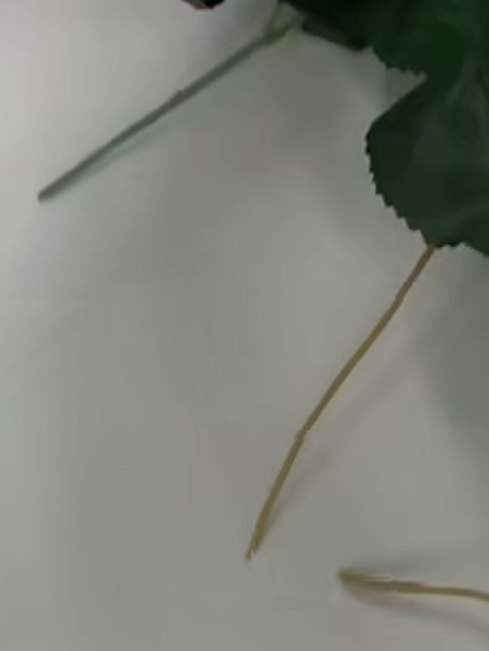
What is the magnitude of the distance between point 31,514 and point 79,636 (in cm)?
7.1

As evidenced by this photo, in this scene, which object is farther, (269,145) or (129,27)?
(129,27)

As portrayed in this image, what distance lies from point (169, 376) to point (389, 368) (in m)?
0.115

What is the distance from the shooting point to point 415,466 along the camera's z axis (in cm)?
33.5

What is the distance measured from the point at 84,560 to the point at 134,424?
0.230 feet

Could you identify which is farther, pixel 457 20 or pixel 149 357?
pixel 149 357

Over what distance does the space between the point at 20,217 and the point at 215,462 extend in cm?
21.7

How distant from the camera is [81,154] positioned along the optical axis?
1.633ft

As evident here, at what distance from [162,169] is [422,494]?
0.223 meters

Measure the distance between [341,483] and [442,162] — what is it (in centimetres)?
14.4

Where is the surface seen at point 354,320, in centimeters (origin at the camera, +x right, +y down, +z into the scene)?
(4.6, -0.2, 36.7)

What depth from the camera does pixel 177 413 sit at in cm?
40.7

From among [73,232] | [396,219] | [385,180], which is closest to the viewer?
[385,180]

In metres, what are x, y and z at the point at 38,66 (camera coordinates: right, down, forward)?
(-0.134, -0.168, 0.546)

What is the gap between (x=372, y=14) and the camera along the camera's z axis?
1.190 feet

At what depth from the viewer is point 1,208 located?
53.0cm

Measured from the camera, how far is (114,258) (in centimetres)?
45.9

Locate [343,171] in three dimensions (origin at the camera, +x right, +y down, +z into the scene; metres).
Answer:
(0.045, -0.070, 0.389)

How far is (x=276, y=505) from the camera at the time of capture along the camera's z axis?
0.365 metres

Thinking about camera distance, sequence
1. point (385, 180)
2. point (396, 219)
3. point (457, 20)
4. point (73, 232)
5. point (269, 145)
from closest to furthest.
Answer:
point (385, 180) → point (457, 20) → point (396, 219) → point (269, 145) → point (73, 232)

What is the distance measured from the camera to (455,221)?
0.260 metres

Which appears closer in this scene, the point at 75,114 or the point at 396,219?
the point at 396,219

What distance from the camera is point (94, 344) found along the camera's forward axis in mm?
451
